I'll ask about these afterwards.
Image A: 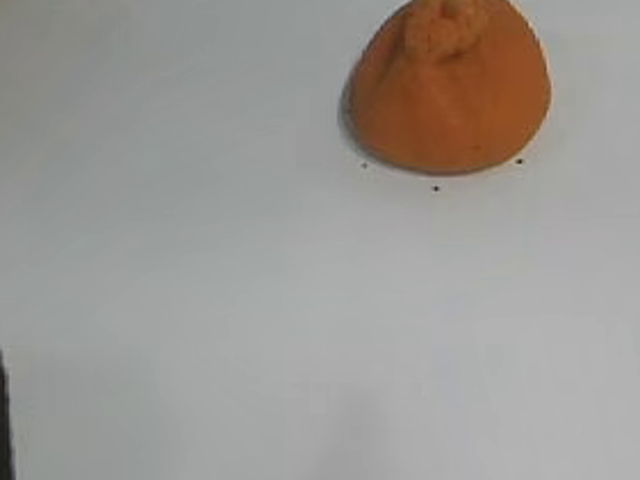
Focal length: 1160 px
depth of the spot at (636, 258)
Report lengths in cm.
Close to 43.1 cm.
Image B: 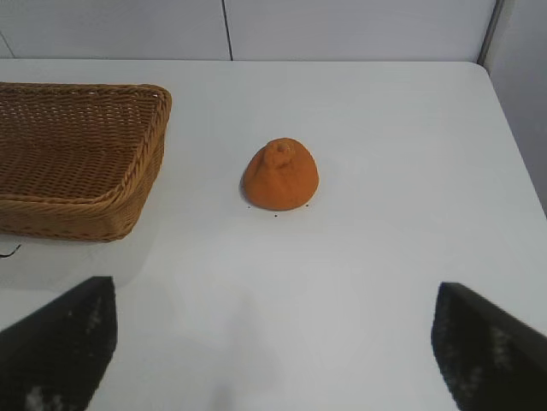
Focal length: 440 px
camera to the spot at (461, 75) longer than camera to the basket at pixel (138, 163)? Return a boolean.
true
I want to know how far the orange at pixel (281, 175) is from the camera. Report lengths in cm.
Looks like 43.9 cm.
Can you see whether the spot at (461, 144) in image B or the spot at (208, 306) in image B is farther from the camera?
The spot at (461, 144) in image B.
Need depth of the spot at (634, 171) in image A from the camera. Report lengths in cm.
46.0 cm or so.
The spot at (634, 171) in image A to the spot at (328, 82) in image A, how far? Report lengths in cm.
approx 13.9 cm
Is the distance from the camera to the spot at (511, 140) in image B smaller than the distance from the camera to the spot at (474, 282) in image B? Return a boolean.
false
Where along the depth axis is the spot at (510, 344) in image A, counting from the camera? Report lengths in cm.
Estimated at 41.2 cm.
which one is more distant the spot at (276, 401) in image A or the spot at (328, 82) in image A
The spot at (328, 82) in image A is further.
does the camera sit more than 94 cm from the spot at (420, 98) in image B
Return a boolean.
false
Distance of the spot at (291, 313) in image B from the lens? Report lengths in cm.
It's about 38.3 cm away.
